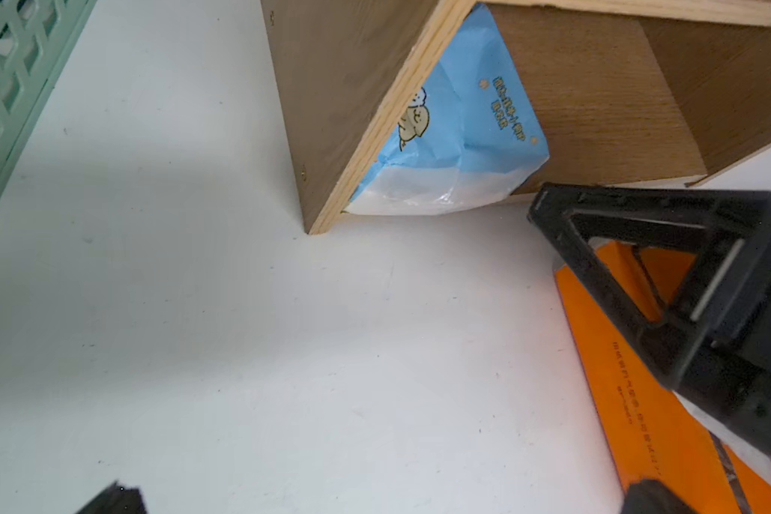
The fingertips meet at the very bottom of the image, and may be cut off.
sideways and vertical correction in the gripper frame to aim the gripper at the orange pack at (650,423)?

137 millimetres to the right, then 119 millimetres down.

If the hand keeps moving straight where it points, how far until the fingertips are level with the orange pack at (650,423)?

127 millimetres.

